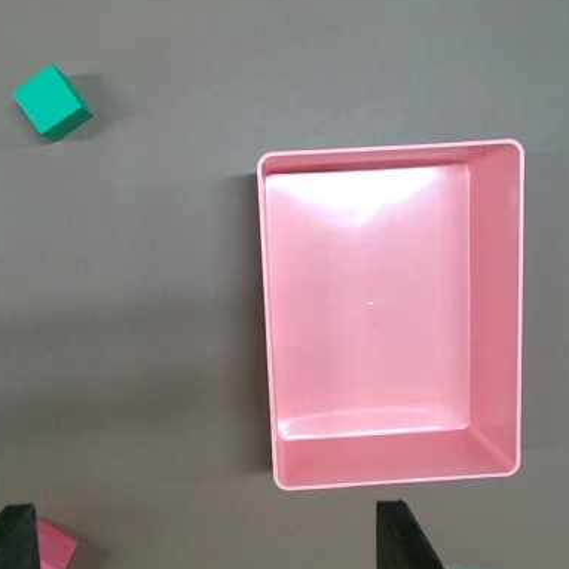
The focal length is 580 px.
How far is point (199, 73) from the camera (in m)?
0.59
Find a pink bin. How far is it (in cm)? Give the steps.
Location: (392, 245)
Edges: (267, 322), (520, 308)
Size in the image = sqrt((520 - 267)**2 + (322 - 308)**2) = 253 px
Physical size ~ 25.4 cm
Distance = focal length * physical size / size in the image = 580 * 25.4 / 253 = 58.2 cm
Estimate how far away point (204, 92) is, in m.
0.59
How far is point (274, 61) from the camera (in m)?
0.59
